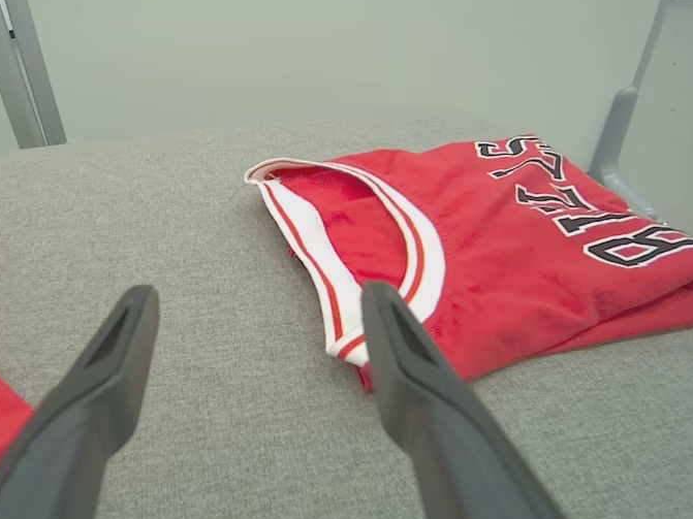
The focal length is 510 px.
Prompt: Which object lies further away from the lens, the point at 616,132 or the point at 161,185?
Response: The point at 616,132

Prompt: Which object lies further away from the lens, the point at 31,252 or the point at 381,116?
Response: The point at 381,116

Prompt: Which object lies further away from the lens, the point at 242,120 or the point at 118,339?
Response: The point at 242,120

